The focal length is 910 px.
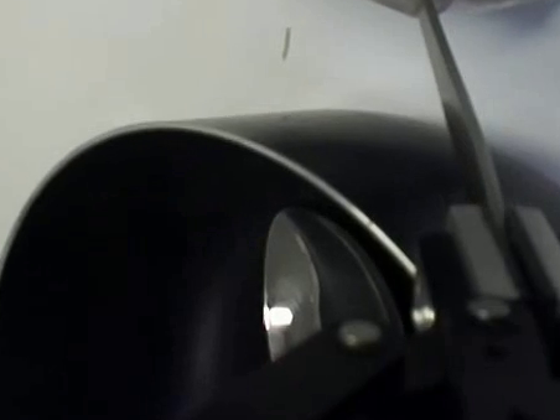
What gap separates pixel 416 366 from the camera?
4.90 inches

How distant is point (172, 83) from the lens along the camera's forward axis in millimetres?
407

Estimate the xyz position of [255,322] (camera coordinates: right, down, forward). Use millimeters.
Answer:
(-9, 45, 371)

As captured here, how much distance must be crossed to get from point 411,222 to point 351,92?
0.136 m

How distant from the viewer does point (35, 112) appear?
1.648 ft

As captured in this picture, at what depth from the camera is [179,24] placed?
15.68 inches

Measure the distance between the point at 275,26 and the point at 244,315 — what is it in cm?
11.7

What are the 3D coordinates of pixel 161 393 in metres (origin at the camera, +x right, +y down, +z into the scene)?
(-0.048, 0.075, 0.378)

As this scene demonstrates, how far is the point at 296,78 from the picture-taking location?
0.349 metres

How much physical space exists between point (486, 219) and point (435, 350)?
4.2 centimetres

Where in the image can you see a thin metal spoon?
(456, 100)

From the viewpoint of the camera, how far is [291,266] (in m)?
0.348

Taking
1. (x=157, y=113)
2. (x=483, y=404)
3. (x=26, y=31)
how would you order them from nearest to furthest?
1. (x=483, y=404)
2. (x=157, y=113)
3. (x=26, y=31)

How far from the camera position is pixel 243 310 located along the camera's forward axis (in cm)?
37.2

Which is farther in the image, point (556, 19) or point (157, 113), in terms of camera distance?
point (157, 113)

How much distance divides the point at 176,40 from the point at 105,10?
58 millimetres

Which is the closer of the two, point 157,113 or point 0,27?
point 157,113

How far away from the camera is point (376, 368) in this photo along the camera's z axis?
0.114m
